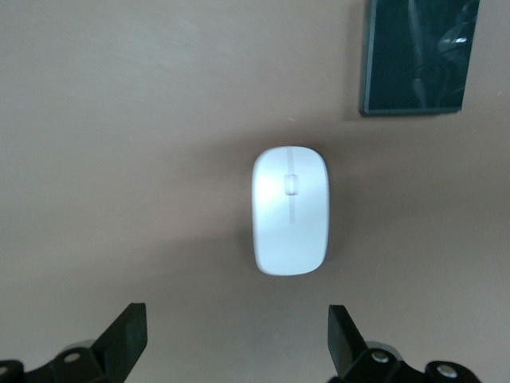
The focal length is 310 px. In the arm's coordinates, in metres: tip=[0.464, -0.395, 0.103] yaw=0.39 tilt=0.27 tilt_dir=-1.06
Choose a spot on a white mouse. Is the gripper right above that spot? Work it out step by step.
White mouse: pixel (290, 210)
Spot straight below the gripper: (241, 213)
Offset right in the picture ≈ 0.041 m
Offset up in the picture ≈ 0.018 m
Picture right, in the arm's axes = (cos(yaw), sin(yaw)) = (cos(0.39), sin(0.39)) = (0.925, 0.380)
Picture up, in the arm's axes = (-sin(yaw), cos(yaw)) = (-0.380, 0.925)
Move = offset right * picture right + offset up * picture up = 0.041 * (0.925, 0.380) + 0.018 * (-0.380, 0.925) = (0.031, 0.032) m
Goal = tip + move = (0.464, -0.395) + (0.031, 0.032) = (0.495, -0.363) m
Distance to move = sqrt(0.031^2 + 0.032^2) = 0.045 m
Lined up (within 0.02 m)? 0.045 >= 0.02, so no
